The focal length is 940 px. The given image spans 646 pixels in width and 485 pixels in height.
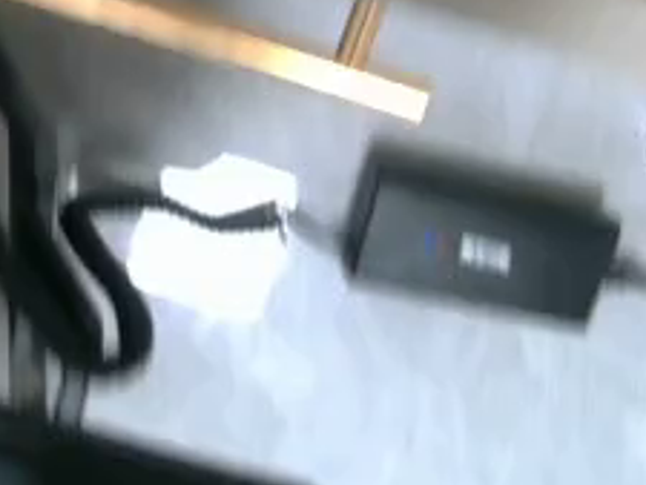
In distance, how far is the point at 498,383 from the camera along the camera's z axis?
83.7cm

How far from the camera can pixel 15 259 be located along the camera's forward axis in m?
0.500

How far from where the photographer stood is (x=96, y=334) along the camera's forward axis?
539 mm

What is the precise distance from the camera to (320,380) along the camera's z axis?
0.814 meters

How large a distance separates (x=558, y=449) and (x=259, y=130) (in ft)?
1.316

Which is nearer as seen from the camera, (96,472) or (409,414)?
(96,472)

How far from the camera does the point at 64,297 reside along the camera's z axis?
20.51 inches

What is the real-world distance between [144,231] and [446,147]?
0.248 metres

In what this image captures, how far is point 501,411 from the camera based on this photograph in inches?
33.42

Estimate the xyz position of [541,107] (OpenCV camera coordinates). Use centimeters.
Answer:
(16.8, -10.7, 74.0)

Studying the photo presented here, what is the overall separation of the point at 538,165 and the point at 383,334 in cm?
18.9

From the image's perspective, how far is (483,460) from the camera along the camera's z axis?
0.867 meters

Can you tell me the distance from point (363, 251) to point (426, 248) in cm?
5.0

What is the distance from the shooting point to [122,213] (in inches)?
28.71

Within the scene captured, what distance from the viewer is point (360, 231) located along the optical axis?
749 millimetres

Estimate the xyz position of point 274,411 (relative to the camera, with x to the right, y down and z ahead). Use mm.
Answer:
(-44, 143, 822)

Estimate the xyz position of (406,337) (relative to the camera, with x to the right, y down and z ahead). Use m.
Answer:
(0.067, 0.077, 0.808)

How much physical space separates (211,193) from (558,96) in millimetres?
281

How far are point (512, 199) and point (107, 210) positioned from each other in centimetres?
31.7
